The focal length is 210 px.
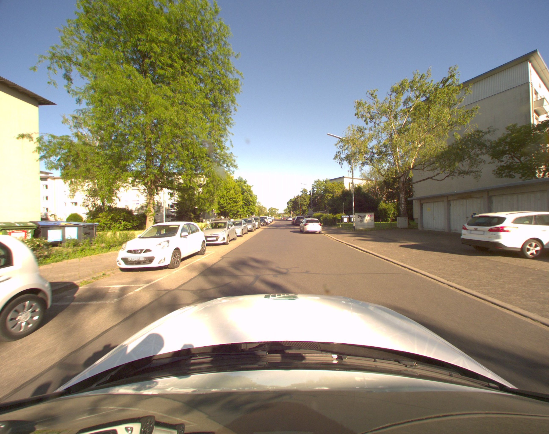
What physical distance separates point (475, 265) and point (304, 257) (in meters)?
5.06

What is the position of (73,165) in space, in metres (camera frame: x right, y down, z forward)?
(-19.60, -4.77, 19.67)

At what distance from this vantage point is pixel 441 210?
15.4 m

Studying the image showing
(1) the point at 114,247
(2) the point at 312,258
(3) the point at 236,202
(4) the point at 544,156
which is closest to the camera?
(2) the point at 312,258

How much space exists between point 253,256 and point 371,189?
216 ft

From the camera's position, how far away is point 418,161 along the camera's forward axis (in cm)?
1488

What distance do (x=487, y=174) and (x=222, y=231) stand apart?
94.1 ft

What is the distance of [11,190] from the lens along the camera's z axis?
17.5m

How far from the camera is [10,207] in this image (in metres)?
17.4

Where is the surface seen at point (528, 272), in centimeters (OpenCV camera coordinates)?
(622, 139, 512)

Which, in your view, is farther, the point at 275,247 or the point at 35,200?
the point at 35,200

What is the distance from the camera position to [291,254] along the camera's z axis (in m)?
8.39

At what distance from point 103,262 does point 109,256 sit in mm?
1469

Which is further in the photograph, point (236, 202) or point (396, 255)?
point (236, 202)

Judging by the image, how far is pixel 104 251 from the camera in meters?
9.80

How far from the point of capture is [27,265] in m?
2.93

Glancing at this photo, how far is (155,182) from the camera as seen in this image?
1938 centimetres

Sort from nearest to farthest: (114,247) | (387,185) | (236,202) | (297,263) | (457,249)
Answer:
(297,263) → (457,249) → (114,247) → (236,202) → (387,185)

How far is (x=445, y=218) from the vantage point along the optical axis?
1488cm

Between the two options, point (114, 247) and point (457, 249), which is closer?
point (457, 249)

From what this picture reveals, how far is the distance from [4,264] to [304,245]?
9642 millimetres

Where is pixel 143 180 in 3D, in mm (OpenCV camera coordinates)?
(-13116, -3355, 19979)

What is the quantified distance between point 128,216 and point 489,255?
29.1 m
